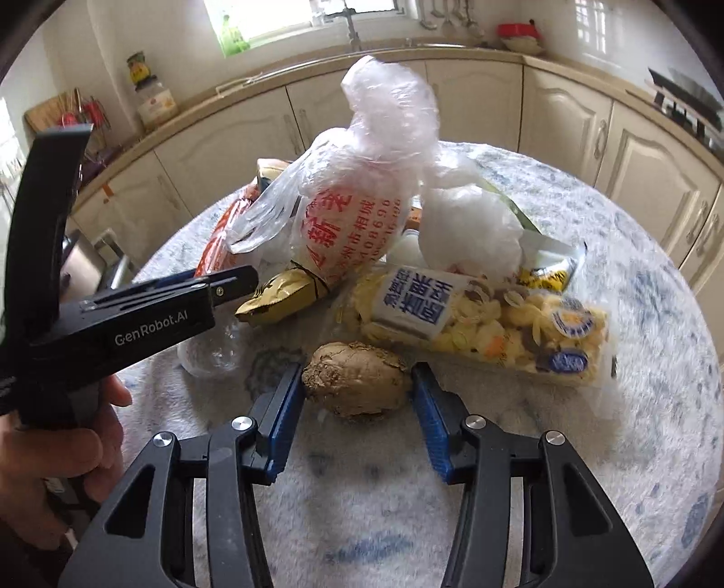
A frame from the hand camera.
Along the camera's viewing axis, the printed bag at (344, 199) is 0.113 m out.
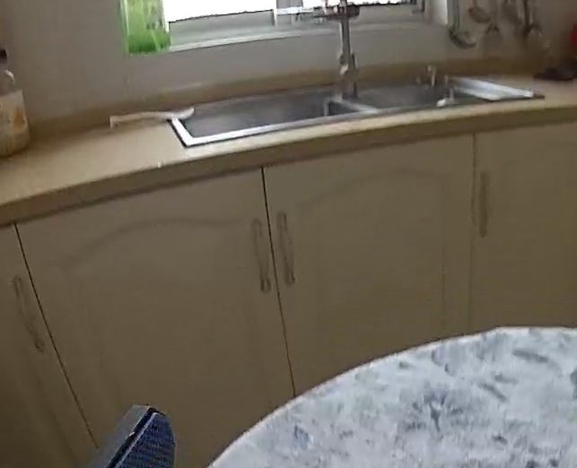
Along the camera's viewing axis, point (447, 364) is 0.496 m out.
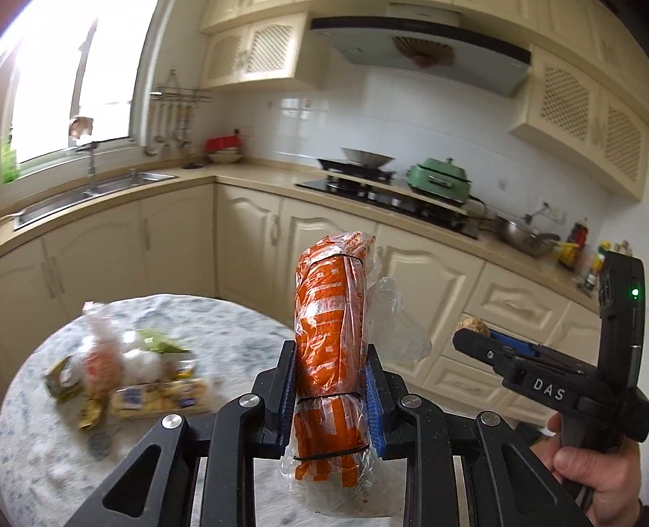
Along the camera's viewing axis, point (262, 303) is 1.442 m out.
